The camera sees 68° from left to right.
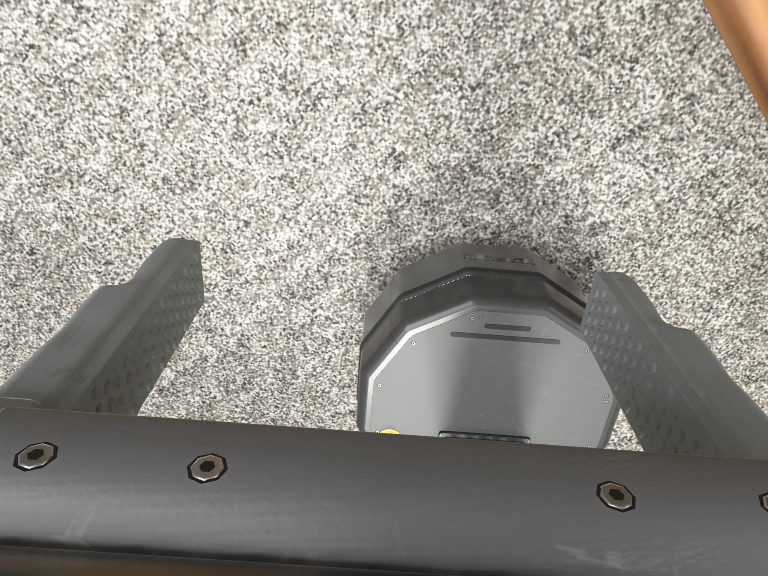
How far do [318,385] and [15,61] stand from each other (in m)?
0.908

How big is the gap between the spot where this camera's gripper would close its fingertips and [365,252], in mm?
1060

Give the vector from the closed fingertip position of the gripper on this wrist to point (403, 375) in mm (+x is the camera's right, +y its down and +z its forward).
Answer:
(33, 163, 887)

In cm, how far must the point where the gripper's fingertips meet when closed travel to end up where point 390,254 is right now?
106.0

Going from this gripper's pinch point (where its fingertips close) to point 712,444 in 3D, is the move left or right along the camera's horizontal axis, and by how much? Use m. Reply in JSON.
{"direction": "right", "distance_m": 0.055}

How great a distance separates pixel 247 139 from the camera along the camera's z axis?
1109 mm

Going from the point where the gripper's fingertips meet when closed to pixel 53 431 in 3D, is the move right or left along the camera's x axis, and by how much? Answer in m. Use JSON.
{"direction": "left", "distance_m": 0.046}

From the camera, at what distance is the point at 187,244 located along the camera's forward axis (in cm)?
15.4

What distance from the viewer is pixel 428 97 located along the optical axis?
41.91 inches

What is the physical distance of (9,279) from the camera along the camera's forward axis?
1270 mm

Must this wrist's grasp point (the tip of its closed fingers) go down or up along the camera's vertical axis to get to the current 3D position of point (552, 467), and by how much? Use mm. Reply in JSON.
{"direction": "down", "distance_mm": 24}

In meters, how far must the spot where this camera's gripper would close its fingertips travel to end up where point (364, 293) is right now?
1.105

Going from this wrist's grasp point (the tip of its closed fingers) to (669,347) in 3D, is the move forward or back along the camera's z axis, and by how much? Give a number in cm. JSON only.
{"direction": "back", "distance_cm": 3.9}

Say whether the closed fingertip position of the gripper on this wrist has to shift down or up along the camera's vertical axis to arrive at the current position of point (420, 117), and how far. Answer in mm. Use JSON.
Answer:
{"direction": "up", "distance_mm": 325}

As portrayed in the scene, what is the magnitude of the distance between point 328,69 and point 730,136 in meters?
0.776

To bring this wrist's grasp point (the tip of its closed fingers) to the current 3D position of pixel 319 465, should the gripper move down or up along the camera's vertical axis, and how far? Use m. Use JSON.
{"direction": "down", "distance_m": 0.023}

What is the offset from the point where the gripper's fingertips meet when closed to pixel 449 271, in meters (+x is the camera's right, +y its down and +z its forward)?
(0.122, -0.031, 0.919)

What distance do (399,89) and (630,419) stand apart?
1.010 meters

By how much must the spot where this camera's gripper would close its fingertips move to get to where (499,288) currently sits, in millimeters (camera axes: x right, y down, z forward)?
(201, 1, 838)

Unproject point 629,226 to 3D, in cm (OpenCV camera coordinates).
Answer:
(51.1, -12.8, 117.9)
